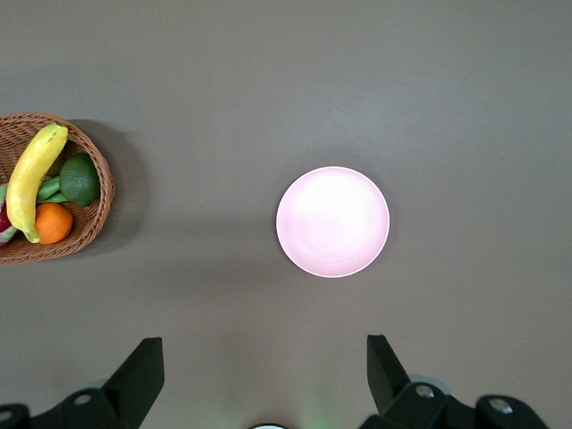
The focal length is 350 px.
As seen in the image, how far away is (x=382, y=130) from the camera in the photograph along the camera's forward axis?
60.4 cm

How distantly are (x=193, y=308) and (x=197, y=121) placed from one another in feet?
1.152

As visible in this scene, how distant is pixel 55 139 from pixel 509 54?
75.4 centimetres

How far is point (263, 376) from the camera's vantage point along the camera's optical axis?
2.240ft

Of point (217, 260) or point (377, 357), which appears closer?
point (377, 357)

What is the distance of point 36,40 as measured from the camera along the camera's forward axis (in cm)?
60.1

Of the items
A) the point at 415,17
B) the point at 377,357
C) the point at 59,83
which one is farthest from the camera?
the point at 59,83

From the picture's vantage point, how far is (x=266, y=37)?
58.8 cm

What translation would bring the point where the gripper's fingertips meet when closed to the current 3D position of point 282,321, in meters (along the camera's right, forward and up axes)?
(0.001, 0.499, -0.143)

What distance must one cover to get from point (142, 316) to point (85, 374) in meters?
0.180

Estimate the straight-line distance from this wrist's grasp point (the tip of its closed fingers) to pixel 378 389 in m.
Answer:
0.056

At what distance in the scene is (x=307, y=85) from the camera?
0.597m

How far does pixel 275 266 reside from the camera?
64.7 cm

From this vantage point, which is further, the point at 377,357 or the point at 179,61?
the point at 179,61

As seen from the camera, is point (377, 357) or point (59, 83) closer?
point (377, 357)

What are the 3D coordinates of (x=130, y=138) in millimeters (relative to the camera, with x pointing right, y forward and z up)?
(-284, 622, 139)

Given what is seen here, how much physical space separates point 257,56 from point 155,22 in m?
0.187

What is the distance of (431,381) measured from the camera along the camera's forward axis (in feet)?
2.202

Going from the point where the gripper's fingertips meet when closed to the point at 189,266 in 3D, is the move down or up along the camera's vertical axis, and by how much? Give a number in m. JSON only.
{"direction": "down", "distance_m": 0.037}

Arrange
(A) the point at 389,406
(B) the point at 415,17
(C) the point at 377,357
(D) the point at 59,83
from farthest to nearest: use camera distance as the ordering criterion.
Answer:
1. (D) the point at 59,83
2. (B) the point at 415,17
3. (C) the point at 377,357
4. (A) the point at 389,406

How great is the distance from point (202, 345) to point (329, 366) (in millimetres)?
252

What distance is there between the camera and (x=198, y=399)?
695 mm

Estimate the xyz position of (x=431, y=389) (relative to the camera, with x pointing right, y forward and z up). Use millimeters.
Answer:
(43, 103, -52)

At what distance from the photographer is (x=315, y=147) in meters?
0.612

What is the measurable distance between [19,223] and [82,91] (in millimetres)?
252

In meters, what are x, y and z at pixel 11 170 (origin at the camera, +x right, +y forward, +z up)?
(-0.508, 0.628, 0.084)

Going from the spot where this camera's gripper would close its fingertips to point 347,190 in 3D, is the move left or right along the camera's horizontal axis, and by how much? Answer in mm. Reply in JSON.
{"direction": "right", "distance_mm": 116}
